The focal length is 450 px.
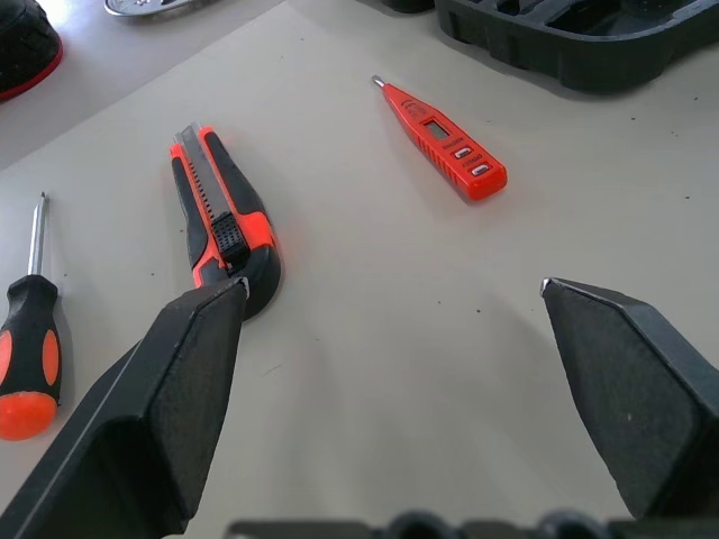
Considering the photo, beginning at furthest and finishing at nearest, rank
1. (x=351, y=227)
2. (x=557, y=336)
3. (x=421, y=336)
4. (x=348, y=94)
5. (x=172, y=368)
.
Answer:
(x=348, y=94) > (x=351, y=227) > (x=421, y=336) > (x=557, y=336) > (x=172, y=368)

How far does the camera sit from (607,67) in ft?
0.552

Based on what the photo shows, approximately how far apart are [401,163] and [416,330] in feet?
0.241

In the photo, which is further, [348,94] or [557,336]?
[348,94]

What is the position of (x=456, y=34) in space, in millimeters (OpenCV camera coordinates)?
(48, -117, 216)

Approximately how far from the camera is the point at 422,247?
0.505 feet

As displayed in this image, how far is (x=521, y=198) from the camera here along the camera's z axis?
0.507 ft

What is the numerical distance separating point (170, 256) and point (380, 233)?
8.5 cm

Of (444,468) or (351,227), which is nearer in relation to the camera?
(444,468)

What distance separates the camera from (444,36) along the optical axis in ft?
0.731

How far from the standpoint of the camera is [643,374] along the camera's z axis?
0.222ft

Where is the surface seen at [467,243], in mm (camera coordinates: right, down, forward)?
(37, -9, 150)

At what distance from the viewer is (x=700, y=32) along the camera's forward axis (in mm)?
167

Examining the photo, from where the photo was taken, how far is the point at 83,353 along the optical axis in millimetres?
163

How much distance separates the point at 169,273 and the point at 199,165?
56 millimetres

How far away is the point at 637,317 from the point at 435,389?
6.4 cm

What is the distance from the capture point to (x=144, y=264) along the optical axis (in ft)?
0.585

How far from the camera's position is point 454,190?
167 millimetres

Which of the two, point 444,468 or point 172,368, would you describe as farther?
point 444,468

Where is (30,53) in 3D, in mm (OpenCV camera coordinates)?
(-235, -156, 312)

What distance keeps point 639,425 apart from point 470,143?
12.3 centimetres

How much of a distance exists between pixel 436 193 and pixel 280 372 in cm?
8.5

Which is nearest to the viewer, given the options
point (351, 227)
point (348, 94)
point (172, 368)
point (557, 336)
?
point (172, 368)
